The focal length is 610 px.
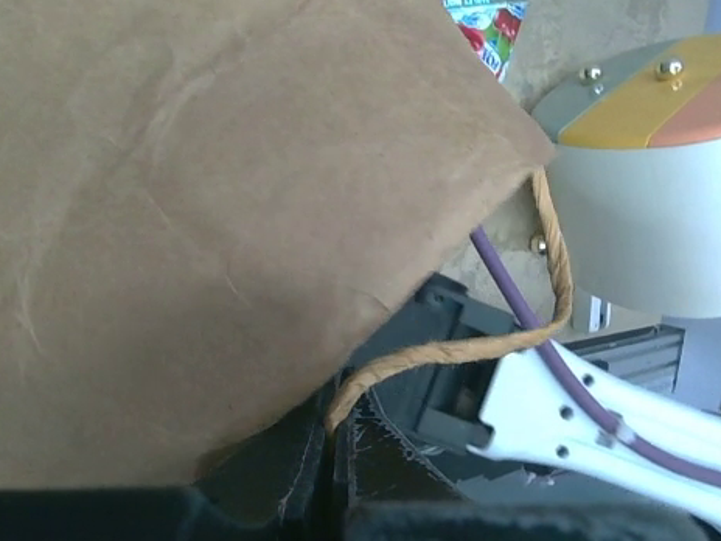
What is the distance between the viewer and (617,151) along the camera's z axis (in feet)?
1.51

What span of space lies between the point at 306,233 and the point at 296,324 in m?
0.02

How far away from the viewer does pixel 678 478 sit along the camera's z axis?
0.880ft

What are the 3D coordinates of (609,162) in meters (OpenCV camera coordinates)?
(0.196, -0.085, 0.470)

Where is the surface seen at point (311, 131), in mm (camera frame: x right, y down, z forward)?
(-10, -27, 119)

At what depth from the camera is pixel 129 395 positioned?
0.12 meters

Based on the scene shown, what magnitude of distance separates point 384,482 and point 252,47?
0.283 feet

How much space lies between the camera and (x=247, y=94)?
11.9 centimetres

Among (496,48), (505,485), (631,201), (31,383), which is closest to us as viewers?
(31,383)

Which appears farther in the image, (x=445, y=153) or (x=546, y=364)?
(x=546, y=364)

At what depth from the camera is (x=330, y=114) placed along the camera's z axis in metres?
0.12

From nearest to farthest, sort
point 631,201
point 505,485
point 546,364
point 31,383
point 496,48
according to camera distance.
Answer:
point 31,383
point 546,364
point 496,48
point 631,201
point 505,485

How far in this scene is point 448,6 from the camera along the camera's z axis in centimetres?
40.2

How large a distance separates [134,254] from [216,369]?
0.091 ft

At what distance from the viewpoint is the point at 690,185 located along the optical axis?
1.446 feet

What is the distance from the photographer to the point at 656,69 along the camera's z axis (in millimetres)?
518

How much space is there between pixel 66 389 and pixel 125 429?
0.044 ft

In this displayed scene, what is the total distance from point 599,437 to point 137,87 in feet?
0.77

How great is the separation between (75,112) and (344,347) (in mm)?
71

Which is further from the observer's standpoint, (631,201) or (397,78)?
(631,201)

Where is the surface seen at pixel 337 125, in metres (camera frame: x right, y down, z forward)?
(-0.004, -0.029, 0.120)

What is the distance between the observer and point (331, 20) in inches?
4.81

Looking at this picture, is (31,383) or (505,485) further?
(505,485)
